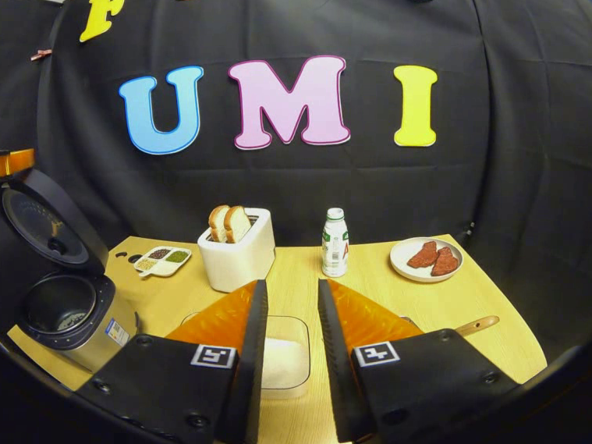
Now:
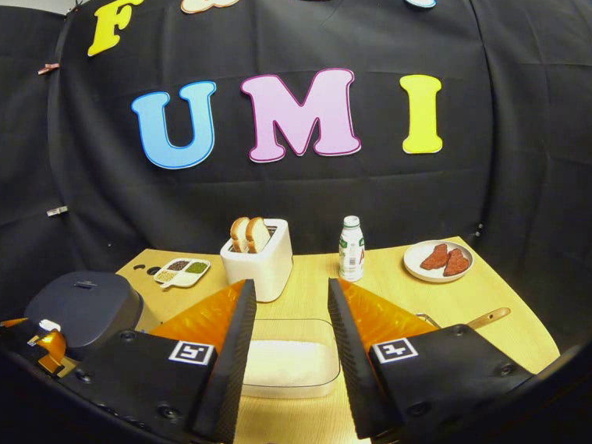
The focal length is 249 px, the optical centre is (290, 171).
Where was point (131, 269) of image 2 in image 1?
[113, 257]
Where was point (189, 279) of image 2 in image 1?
[168, 268]
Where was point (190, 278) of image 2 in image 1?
[170, 267]
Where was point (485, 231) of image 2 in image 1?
[477, 230]
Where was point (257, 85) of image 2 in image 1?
[245, 70]
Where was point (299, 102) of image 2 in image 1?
[288, 89]
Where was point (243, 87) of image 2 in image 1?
[231, 72]
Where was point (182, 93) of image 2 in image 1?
[170, 77]
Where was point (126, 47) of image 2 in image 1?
[117, 33]
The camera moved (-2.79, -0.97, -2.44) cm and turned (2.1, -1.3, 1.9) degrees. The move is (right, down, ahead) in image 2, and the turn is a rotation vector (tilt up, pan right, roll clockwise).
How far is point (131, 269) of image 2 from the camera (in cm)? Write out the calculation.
In image 1: (113, 257)
Lens distortion: too large to triangulate
Estimated depth ≈ 64.4 cm
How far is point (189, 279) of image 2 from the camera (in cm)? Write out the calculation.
In image 1: (168, 268)
Lens distortion: too large to triangulate
Estimated depth ≈ 59.5 cm
